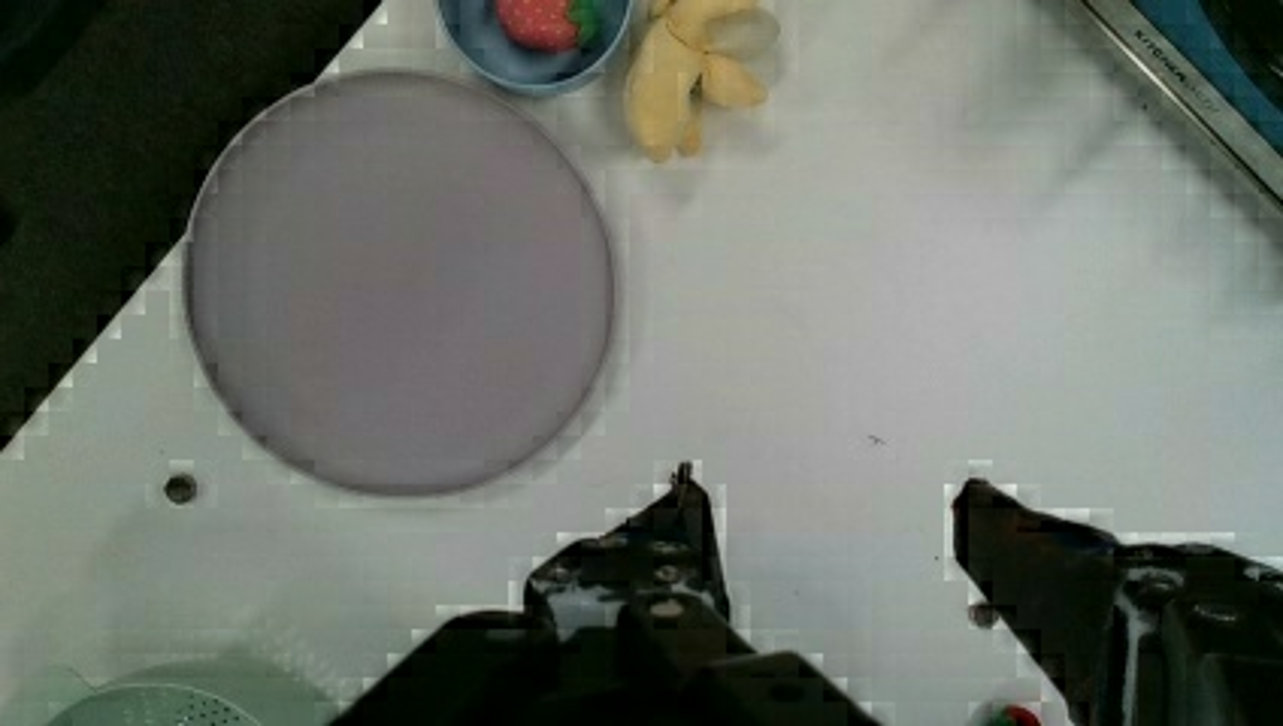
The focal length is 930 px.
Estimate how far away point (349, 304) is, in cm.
53.0
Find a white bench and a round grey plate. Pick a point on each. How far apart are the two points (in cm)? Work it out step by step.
White bench: pixel (848, 285), depth ≈ 55.6 cm
Round grey plate: pixel (403, 279), depth ≈ 53.3 cm
Gap in the image plane ≈ 25.8 cm
Depth gap = 55.6 − 53.3 = 2.3 cm
Total distance = √(gap in the image plane² + depth gap²) = √(25.8² + 2.3²) = 25.9 cm
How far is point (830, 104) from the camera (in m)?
0.55
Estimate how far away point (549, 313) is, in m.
0.54
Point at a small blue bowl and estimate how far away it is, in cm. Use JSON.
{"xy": [531, 71], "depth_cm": 52.9}
